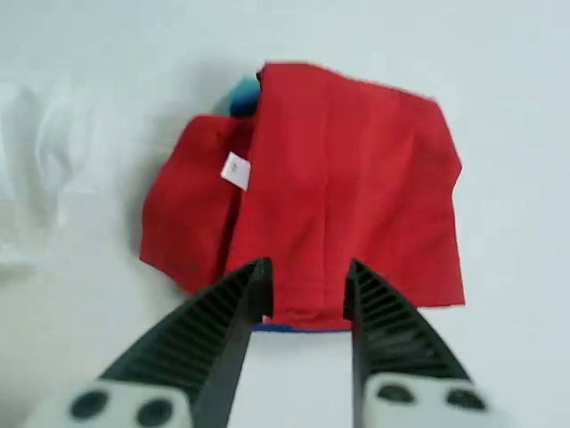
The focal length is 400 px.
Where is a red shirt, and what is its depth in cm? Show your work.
Pixel: (347, 178)
Edge pixels: (147, 197), (451, 197)
Apparent size = 451 - 147 = 304 px
Actual size: about 18.4 cm
Depth = focal length * actual size / apparent size = 400 * 18.4 / 304 = 24.2 cm
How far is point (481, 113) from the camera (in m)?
0.358
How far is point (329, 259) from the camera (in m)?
0.227
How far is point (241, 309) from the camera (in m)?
0.110
